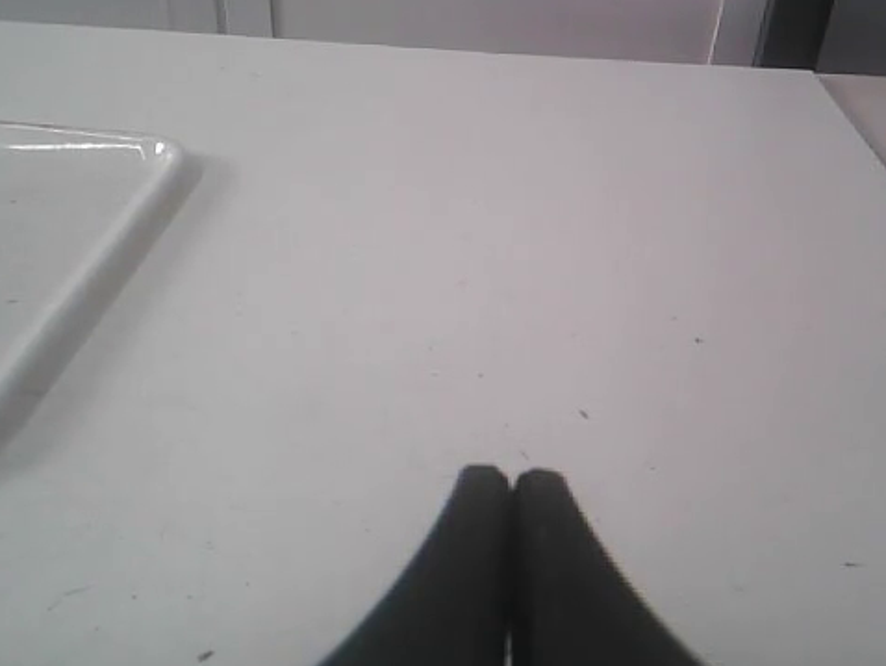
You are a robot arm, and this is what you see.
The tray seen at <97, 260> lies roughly 378 mm from the fingertips.
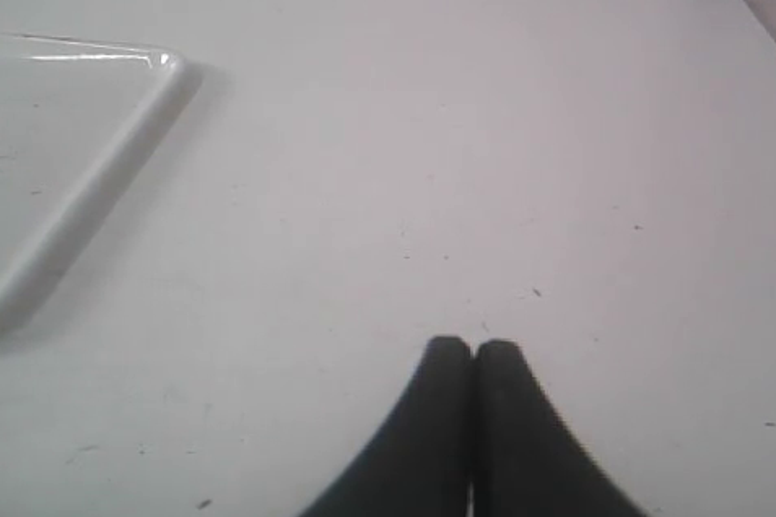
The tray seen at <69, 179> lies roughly 373 mm from the fingertips.
